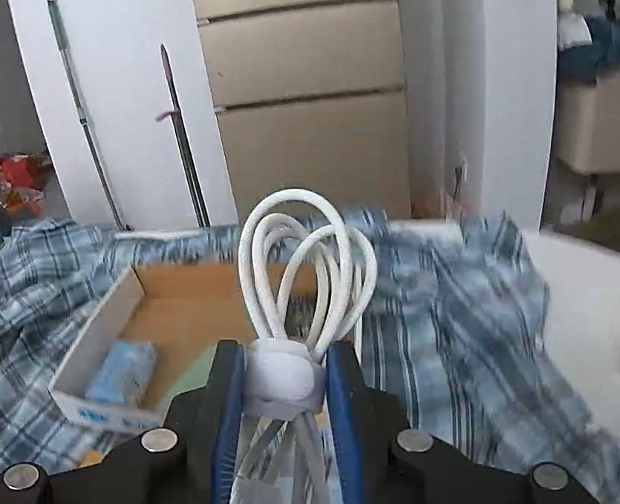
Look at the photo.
What is the depth value of the surface at (520, 80)? No need to be exact. Tell me briefly. Answer: Approximately 1179 mm.
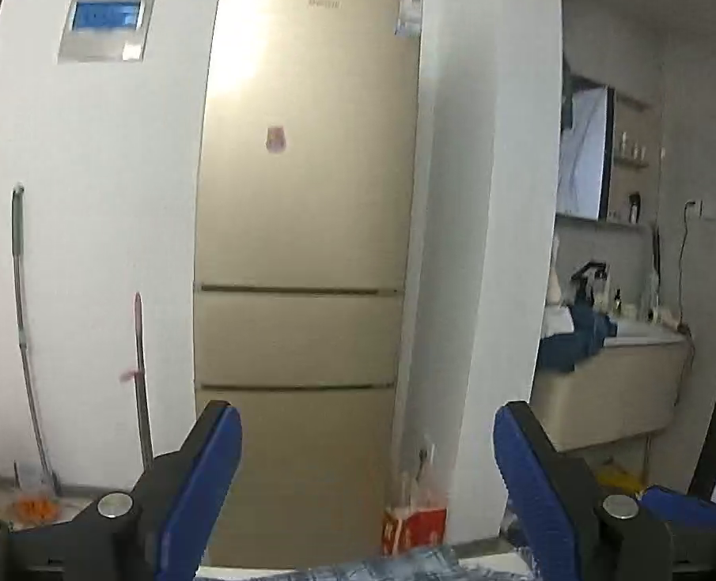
What is the depth value of the surface at (126, 420)? No need to be exact. Tell me briefly. Answer: Approximately 1587 mm.
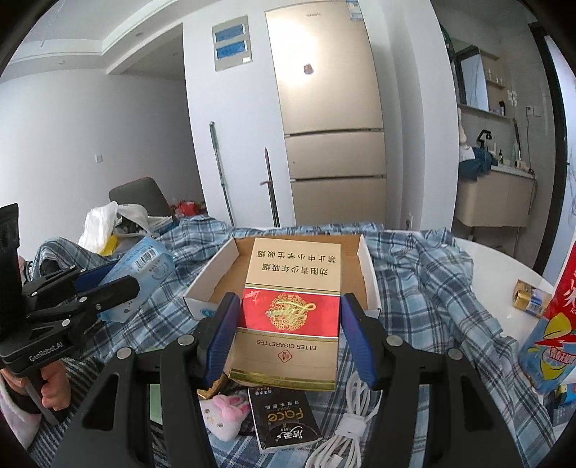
What is the depth value of the surface at (162, 186)? No need to be exact. Tell me briefly. Answer: Approximately 2815 mm.
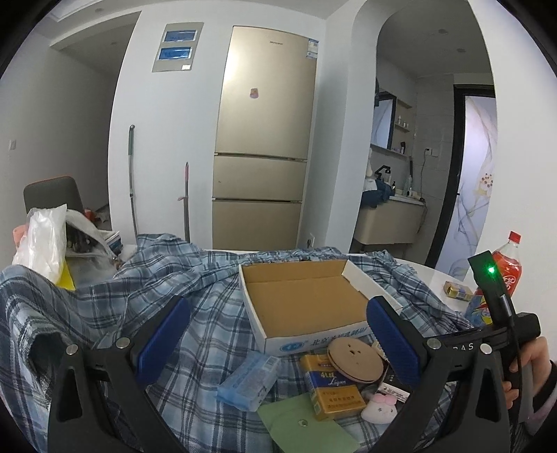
What is the depth value of the surface at (206, 191)? No need to be exact. Tell me briefly. Answer: Approximately 1564 mm.
